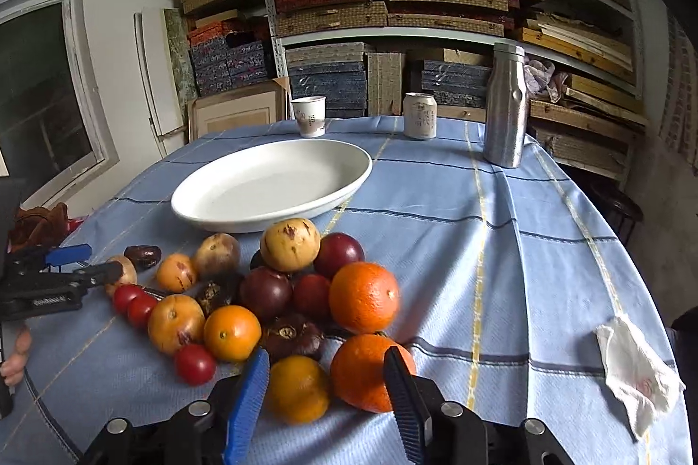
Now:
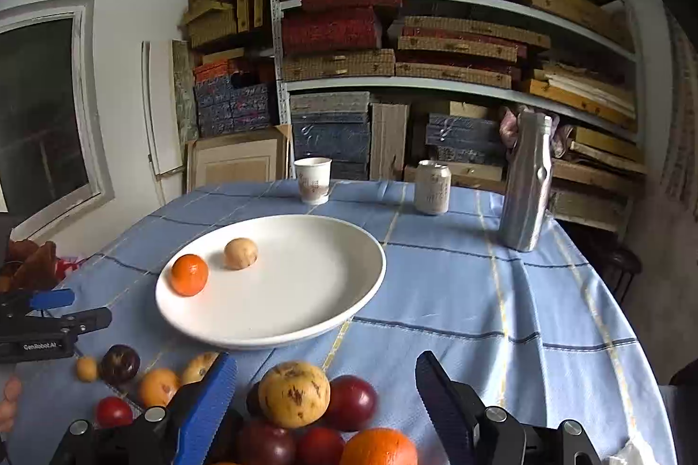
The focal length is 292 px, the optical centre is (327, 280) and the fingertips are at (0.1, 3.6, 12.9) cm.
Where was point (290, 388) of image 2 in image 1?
[284, 226]
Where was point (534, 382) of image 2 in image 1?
[511, 255]
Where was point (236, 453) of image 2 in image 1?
[240, 302]
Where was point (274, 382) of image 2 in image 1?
[271, 228]
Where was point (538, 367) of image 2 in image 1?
[515, 245]
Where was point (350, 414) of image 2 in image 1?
[339, 262]
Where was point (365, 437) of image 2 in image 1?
[349, 269]
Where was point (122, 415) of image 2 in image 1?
[137, 297]
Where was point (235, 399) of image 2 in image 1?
[240, 271]
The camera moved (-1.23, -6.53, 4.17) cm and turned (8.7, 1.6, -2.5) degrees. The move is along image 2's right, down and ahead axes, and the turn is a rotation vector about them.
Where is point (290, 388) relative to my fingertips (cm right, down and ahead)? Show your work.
Match in image 1: (284, 226)
Lens distortion: small
Without the rotation = (284, 226) rotated by (-8.7, -1.6, 2.5) degrees = (278, 269)
Disparity in y = 269 - 388 = -119 px
Pixels from centre = 269 - 280 = -11 px
Depth = (focal length · move down - pixels from centre · move ahead) / disparity = (292 · (-6.53) - (-11) · 4.17) / (-119) = (-1906.76 - (-45.87)) / (-119) = -1860.89 / (-119) = 15.6 cm
Right of the camera ≈ -2.1 cm
Down from the camera ≈ 6.1 cm
From the fingertips = (right, down, depth) - fingertips = (-2.1, 6.1, 15.6) - (0.1, 3.6, 12.9) = (-2.2, 2.5, 2.7) cm
Would the fingertips close on that exact spot? no
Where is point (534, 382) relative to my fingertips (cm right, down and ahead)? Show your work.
Match in image 1: (511, 255)
Lens distortion: too large to triangulate
Depth ≈ 18.5 cm
Right of the camera ≈ 17.1 cm
Down from the camera ≈ 8.5 cm
From the fingertips = (right, down, depth) - fingertips = (17.1, 8.5, 18.5) - (0.1, 3.6, 12.9) = (17.0, 4.9, 5.6) cm
Would the fingertips close on that exact spot? no
